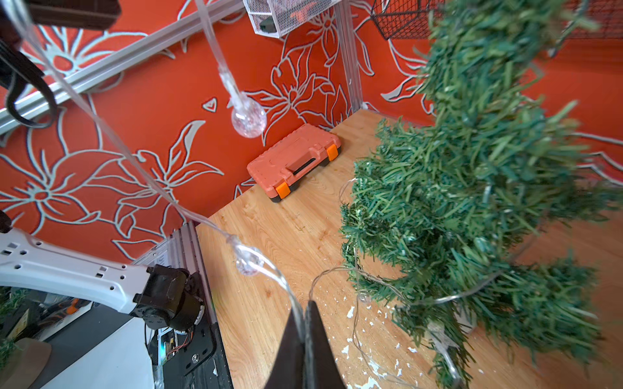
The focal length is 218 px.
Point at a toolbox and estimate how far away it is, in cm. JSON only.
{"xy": [293, 161], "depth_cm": 65.3}
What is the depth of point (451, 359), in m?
0.169
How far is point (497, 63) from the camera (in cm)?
9.9
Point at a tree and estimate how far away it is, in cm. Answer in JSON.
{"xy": [471, 202], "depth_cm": 14.5}
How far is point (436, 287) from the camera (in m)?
0.172
